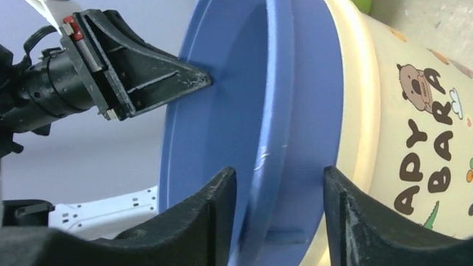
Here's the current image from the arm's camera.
Operator: Where is the bucket at x=454, y=166 left-right relative to the gripper fingers, and how far, in meters? Tell me briefly.
Robot: 0.104 m to the right.
Operator: Along the approach axis, how far is the bucket at x=454, y=166 ahead of the jaws, in meters? Tell me briefly.
Robot: Estimated 0.024 m.
